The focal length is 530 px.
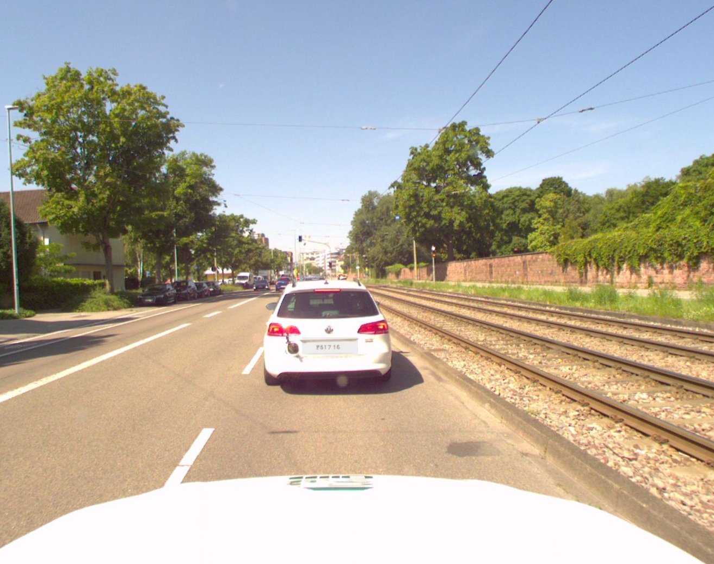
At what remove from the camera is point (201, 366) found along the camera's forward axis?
8.81 meters

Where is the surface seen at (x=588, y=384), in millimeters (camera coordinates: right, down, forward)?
(2970, 1308, 7110)

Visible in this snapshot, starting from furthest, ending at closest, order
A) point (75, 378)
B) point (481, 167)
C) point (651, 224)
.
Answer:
point (481, 167) > point (651, 224) > point (75, 378)

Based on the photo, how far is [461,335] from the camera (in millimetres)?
12735

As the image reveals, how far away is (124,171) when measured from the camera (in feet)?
110

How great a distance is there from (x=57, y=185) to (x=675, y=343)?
33.4m

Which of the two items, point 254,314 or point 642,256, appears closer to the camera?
point 254,314

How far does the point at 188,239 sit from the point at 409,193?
22540mm

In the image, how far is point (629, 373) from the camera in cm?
754

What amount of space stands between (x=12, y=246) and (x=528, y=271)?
30.8 meters

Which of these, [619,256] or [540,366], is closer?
[540,366]

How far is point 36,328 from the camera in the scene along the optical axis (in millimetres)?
19940

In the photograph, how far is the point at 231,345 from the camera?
11514 mm

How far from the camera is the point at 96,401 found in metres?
6.31

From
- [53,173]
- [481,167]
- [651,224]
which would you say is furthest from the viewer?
[481,167]

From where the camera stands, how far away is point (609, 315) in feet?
50.7

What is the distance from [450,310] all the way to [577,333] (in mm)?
7901

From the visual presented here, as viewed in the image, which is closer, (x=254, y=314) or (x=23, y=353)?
(x=23, y=353)

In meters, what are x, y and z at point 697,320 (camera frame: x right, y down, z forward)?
(7.41, 0.82, 12.14)

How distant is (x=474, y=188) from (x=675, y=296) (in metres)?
38.6

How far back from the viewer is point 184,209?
43817 mm

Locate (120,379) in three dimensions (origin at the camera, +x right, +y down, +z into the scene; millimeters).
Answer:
(-3571, 1451, 7703)

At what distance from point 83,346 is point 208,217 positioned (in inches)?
1456
